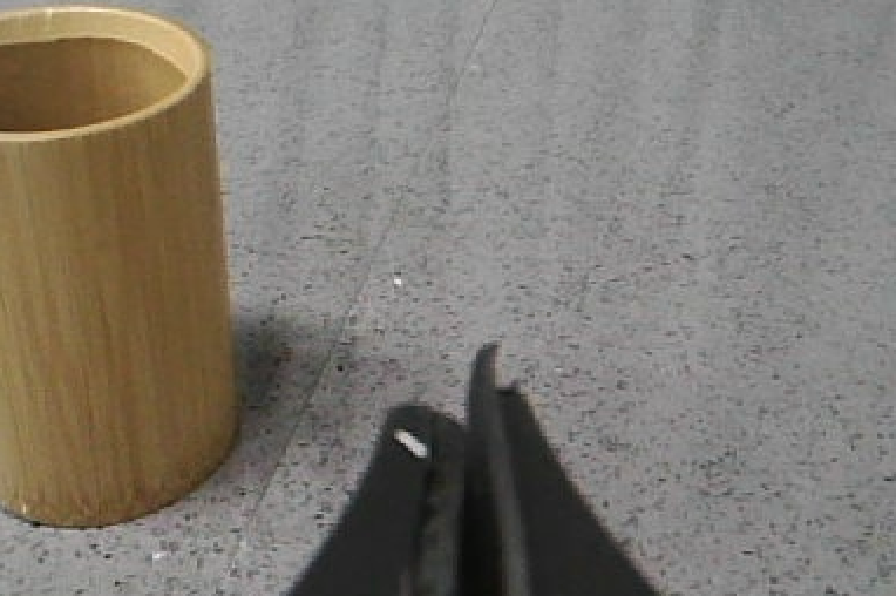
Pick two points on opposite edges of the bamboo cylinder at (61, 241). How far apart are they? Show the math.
True size ≈ 15.0 cm
Edge pixels: (43, 7), (84, 524)
Apparent size = √((84 - 43)² + (524 - 7)²) = 519 px
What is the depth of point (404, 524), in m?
0.088
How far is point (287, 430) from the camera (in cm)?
37.3
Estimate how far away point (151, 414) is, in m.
0.326
